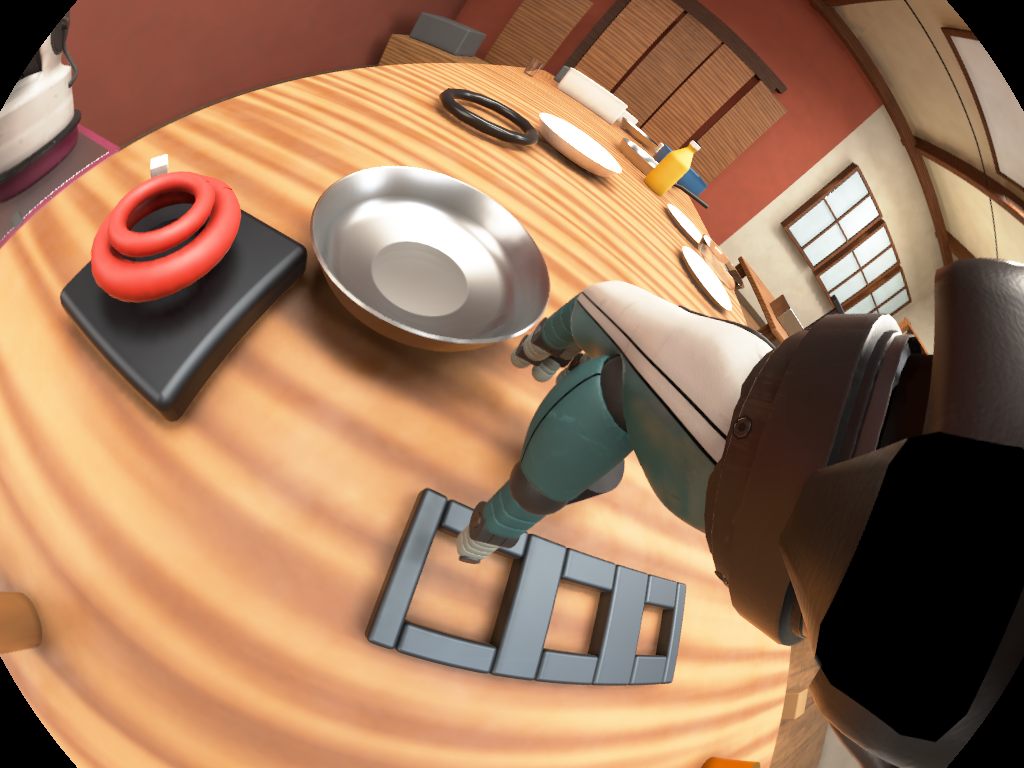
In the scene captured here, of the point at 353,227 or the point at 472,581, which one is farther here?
the point at 353,227

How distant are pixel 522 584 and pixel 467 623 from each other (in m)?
0.039

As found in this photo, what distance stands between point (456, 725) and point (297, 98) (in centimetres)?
66.1

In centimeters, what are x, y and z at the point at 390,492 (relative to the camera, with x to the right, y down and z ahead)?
(-6.7, 6.0, 18.0)

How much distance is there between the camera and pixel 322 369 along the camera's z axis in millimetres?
190

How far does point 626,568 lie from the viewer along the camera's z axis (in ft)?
0.712

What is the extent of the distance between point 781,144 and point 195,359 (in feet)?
17.784

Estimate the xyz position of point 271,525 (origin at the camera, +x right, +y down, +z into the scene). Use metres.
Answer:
(-0.121, 0.071, 0.137)

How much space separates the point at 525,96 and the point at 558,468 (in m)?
1.169

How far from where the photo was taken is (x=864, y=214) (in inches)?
106.34

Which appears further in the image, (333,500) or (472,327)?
(472,327)

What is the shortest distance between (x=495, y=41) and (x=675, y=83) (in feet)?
6.867

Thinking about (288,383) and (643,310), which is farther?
(288,383)

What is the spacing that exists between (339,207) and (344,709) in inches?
12.29

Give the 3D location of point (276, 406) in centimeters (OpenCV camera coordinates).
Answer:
(-13.2, 1.3, 16.5)

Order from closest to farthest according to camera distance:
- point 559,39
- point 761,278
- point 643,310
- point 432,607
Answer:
point 643,310 < point 432,607 < point 559,39 < point 761,278

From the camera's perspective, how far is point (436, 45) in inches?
81.58

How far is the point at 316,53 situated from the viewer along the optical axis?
61.12 inches

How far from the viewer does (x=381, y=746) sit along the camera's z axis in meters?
0.102

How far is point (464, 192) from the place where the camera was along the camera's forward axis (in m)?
0.276

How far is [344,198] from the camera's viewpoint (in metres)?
0.212

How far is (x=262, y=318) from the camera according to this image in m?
0.180

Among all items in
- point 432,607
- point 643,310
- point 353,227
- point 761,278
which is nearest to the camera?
point 643,310
